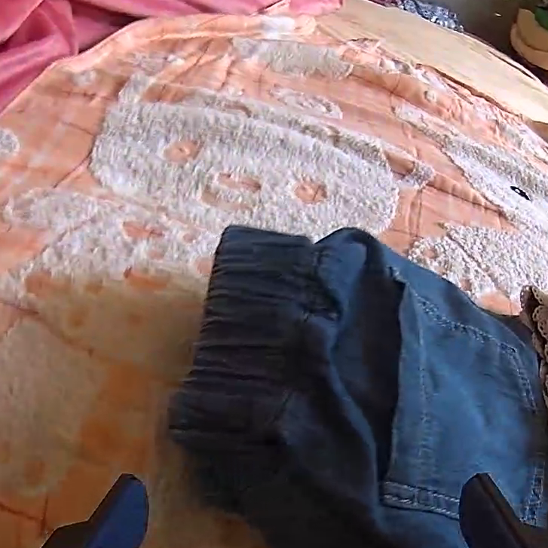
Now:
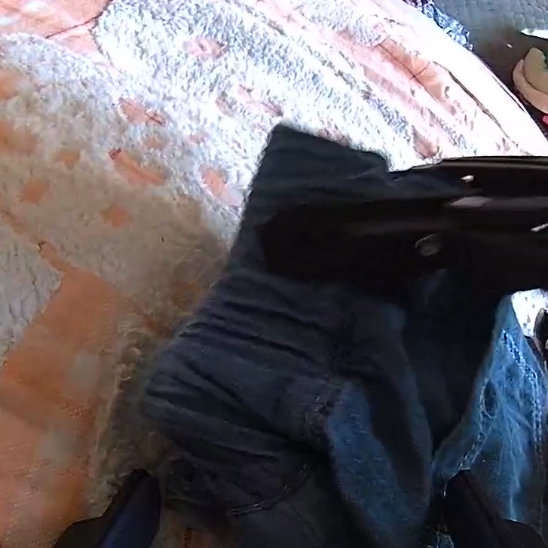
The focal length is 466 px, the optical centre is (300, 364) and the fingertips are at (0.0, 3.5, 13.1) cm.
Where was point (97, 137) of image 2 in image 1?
[112, 264]
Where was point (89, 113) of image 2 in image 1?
[102, 246]
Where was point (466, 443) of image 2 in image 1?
[412, 422]
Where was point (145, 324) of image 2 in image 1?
[167, 385]
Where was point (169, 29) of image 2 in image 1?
[149, 145]
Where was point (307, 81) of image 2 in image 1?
[276, 148]
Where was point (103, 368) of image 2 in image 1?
[145, 419]
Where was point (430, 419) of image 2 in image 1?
[367, 407]
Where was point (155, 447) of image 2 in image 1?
[182, 461]
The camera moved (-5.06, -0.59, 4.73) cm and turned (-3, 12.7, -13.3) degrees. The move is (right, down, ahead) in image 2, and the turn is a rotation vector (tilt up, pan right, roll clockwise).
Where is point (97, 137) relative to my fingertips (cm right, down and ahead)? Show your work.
Match in image 1: (112, 264)
Lens distortion: too large to triangulate
Depth ≈ 14.0 cm
Right of the camera ≈ -7.2 cm
Down from the camera ≈ -8.1 cm
From the fingertips = (right, down, depth) - fingertips = (-7.2, -8.1, 14.0) - (0.0, 3.5, 13.1) = (-7.2, -11.6, 0.9) cm
Is that point where the fingertips would close? no
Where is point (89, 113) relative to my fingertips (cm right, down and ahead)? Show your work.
Match in image 1: (102, 246)
Lens distortion: too large to triangulate
Depth ≈ 14.4 cm
Right of the camera ≈ -8.0 cm
Down from the camera ≈ -9.5 cm
From the fingertips = (right, down, depth) - fingertips = (-8.0, -9.5, 14.4) - (0.0, 3.5, 13.1) = (-8.0, -13.0, 1.3) cm
Is that point where the fingertips would close? no
